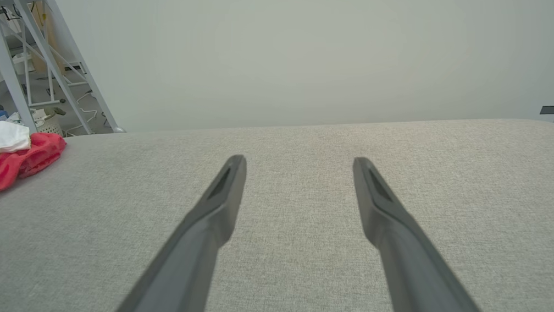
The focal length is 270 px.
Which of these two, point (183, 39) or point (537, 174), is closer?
point (537, 174)

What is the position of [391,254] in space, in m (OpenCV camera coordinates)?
(0.031, 0.026, 0.073)

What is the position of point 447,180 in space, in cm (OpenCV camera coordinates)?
(19.2, 2.8, 29.6)

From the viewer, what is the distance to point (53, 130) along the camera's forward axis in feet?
4.55

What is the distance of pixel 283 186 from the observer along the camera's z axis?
325 millimetres

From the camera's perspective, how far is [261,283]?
23.2 centimetres

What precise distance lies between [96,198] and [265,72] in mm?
426

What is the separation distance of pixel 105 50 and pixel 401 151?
75.9cm

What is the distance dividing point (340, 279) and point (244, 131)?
31.3 centimetres

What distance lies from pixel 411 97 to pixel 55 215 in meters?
0.66

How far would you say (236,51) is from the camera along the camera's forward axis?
0.62 metres

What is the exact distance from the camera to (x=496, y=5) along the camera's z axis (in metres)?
0.45

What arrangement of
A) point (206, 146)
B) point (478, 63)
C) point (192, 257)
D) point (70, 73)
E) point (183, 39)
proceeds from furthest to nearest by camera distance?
point (70, 73) > point (183, 39) > point (478, 63) > point (206, 146) > point (192, 257)

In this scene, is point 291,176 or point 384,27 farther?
point 384,27

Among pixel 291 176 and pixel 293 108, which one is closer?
pixel 291 176

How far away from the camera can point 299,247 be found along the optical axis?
25.4 cm

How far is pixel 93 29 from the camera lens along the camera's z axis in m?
0.68

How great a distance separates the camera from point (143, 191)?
1.169 ft

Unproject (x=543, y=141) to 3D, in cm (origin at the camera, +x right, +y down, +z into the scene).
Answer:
(36.0, -1.8, 33.7)

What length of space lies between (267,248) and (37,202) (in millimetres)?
339

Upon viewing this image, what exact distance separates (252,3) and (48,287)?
21.69 inches

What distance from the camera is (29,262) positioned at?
0.957 feet

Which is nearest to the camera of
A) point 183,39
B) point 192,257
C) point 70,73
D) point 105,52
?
point 192,257
